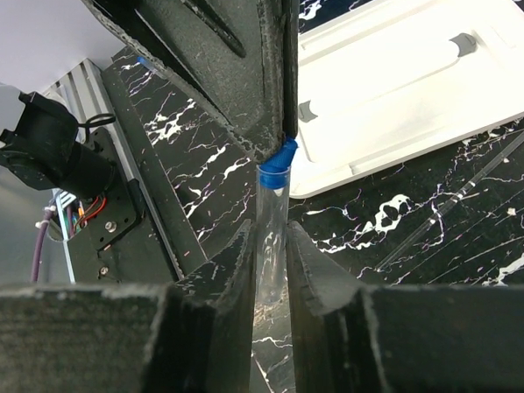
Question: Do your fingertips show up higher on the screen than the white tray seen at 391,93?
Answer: No

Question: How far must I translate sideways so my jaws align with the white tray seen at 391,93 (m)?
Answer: Right: 0.127 m

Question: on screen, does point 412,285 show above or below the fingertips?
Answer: Below

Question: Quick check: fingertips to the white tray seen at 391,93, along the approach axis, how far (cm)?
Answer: Around 23.5 cm

